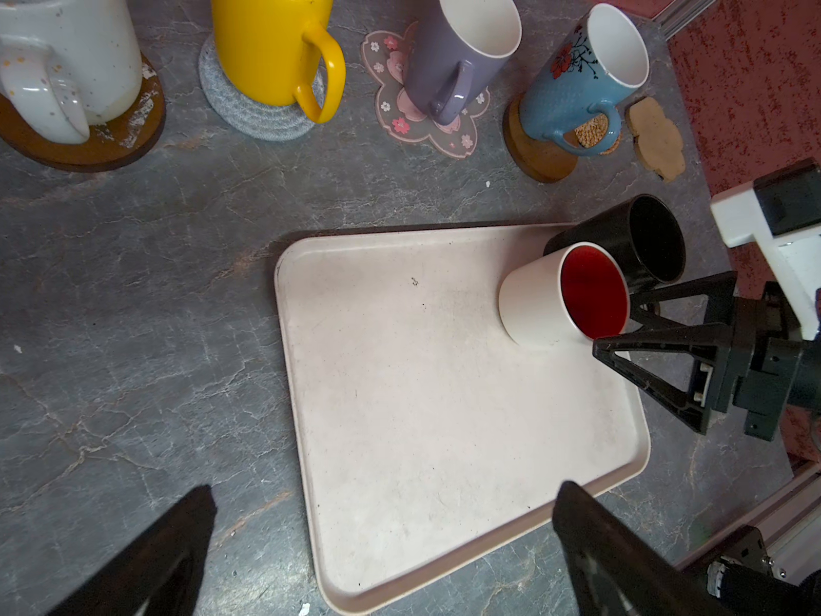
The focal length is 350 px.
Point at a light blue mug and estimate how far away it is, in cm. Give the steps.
Position in the image: (594, 71)
Endpoints: (550, 58), (620, 100)
Span in the image = sqrt((620 - 550)^2 + (100 - 58)^2) = 82 px
Actual span ≈ 7.8 cm
Distance = focal length * actual span / span in the image = 350 * 7.8 / 82 = 33.3 cm
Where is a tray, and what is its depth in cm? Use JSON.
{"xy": [447, 424], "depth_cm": 31.5}
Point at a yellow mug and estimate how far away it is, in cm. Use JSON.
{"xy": [273, 37], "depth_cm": 23.3}
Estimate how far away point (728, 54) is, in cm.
57.4
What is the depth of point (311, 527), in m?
0.248
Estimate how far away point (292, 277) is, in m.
0.286
